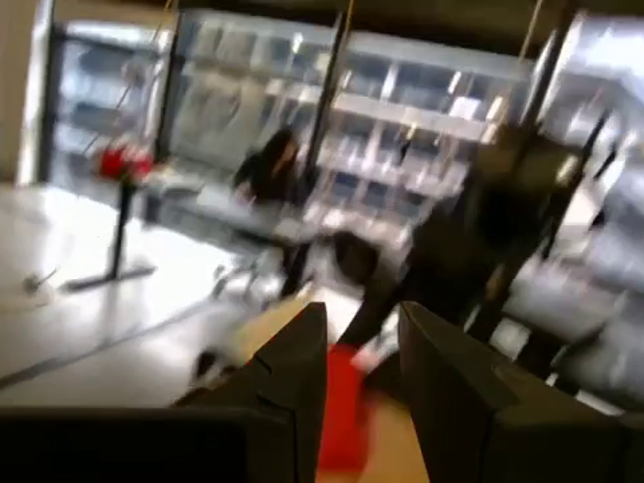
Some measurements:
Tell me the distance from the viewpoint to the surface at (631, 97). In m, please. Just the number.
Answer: 2.754
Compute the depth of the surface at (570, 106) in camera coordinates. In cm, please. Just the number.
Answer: 288.6
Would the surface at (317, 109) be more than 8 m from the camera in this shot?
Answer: No.
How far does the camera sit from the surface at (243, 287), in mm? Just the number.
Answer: 3542
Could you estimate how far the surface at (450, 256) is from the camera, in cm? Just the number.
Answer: 30.9
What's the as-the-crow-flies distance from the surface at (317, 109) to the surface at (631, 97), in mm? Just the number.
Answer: 2155
